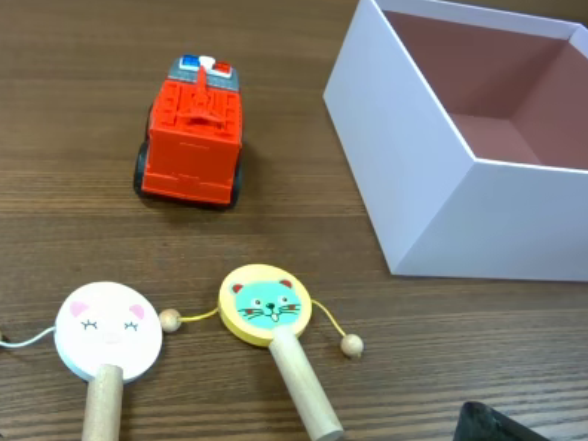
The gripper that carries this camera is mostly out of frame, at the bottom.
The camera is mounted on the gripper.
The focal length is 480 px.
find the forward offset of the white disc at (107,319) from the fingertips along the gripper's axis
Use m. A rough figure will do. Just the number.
0.12
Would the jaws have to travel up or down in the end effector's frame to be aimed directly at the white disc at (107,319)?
down
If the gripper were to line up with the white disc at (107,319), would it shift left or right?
left
